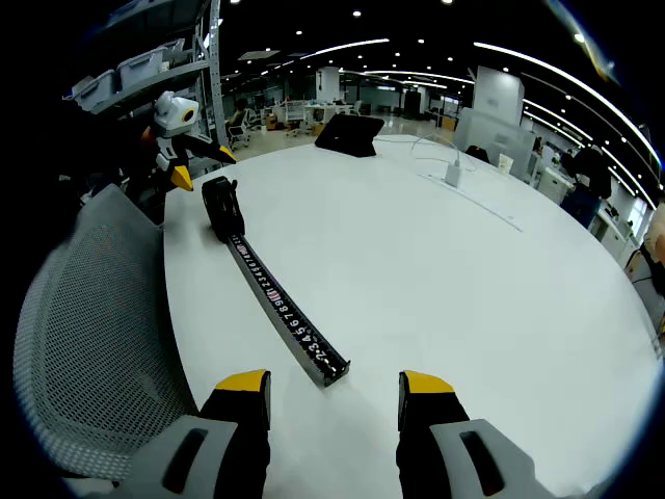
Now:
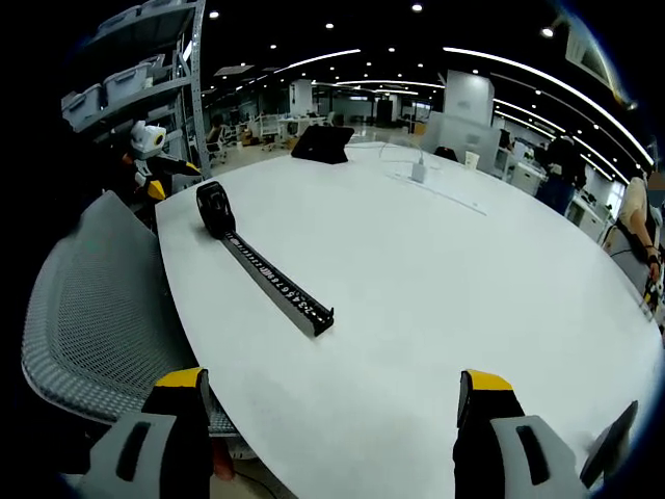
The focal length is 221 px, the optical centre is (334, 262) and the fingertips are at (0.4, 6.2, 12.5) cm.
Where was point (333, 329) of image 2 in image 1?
[345, 377]
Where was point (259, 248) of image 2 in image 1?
[266, 262]
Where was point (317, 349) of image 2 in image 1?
[325, 401]
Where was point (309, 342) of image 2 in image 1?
[317, 391]
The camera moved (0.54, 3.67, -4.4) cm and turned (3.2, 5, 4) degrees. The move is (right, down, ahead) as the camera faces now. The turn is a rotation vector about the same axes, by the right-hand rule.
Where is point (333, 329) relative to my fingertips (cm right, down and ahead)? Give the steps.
Same point in image 1: (345, 377)
Lens distortion: too large to triangulate
Estimated depth ≈ 20.1 cm
Right of the camera = (x - centre x) × depth / focal length = (333 - 334) × 20.1 / 221 = -0.1 cm
Down from the camera = (y - centre y) × depth / focal length = (329 - 262) × 20.1 / 221 = 6.1 cm
Offset = (right, down, depth) - fingertips = (-0.1, 6.1, 20.1) - (0.4, 6.2, 12.5) = (-0.5, -0.1, 7.6) cm
Between the fingers? no
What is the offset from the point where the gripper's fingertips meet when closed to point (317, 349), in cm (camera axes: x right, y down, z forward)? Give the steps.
Same point in image 1: (325, 401)
Lens distortion: too large to triangulate
Estimated depth ≈ 18.4 cm
Right of the camera ≈ -1.5 cm
Down from the camera ≈ 7.7 cm
Offset = (right, down, depth) - fingertips = (-1.5, 7.7, 18.4) - (0.4, 6.2, 12.5) = (-1.9, 1.5, 5.9) cm
Between the fingers? no
